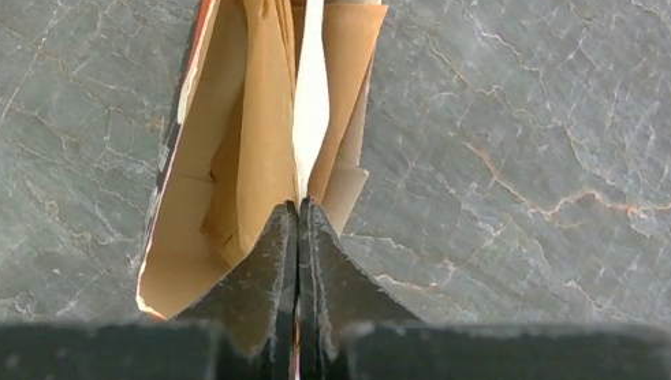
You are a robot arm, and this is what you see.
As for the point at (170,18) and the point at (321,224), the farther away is the point at (170,18).
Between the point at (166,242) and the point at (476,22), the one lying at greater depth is the point at (476,22).
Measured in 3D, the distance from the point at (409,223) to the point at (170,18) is 183 mm.
